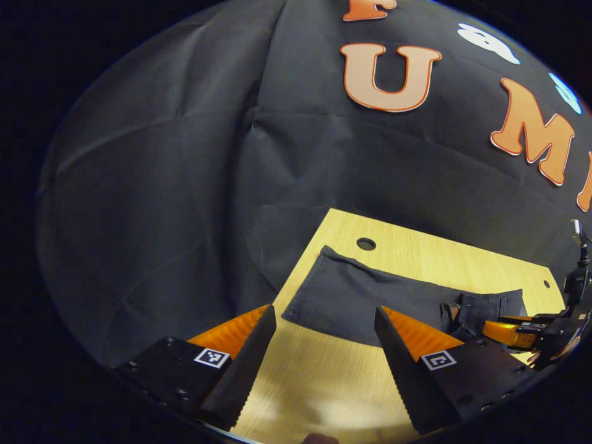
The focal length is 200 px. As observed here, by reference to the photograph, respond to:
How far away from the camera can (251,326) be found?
4.24 inches

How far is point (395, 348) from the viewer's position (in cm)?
7.9

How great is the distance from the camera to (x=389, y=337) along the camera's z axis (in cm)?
9.2

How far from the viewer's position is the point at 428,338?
73 mm

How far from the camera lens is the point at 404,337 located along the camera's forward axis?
0.08 m

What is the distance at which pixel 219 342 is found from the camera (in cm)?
8.5
